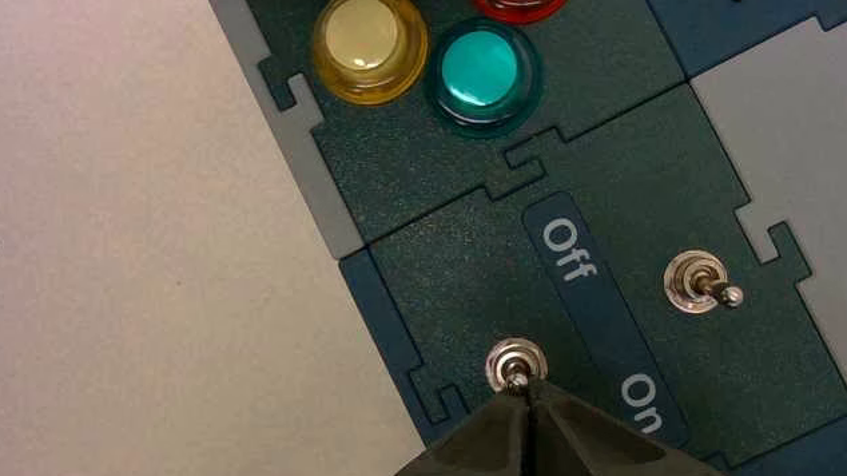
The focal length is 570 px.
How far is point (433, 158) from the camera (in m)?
0.159
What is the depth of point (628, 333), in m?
0.155
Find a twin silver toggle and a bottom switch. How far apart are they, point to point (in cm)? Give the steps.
Twin silver toggle: at (698, 282), depth: about 14.8 cm
Bottom switch: at (513, 365), depth: about 15.7 cm
Offset in the image plane: about 5.3 cm
Depth offset = 15.7 - 14.8 = 0.9 cm
Straight-line distance = sqrt(offset in the image plane^2 + depth offset^2) = sqrt(5.3^2 + 0.9^2) = 5.4 cm
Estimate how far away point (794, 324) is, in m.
0.151
